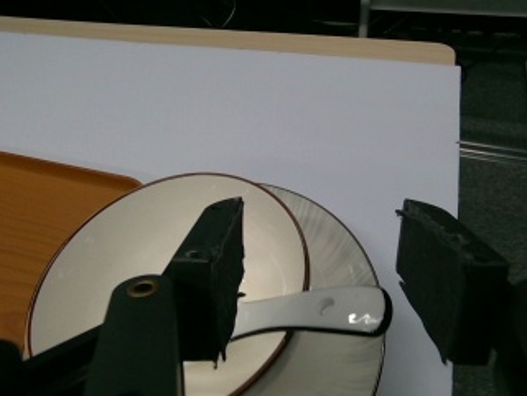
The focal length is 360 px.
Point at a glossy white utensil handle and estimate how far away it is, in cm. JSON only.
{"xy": [351, 309], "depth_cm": 12.1}
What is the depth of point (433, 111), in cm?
32.8
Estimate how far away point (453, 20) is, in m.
1.900
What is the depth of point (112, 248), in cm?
17.4
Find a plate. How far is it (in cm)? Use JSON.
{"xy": [122, 246], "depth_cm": 17.6}
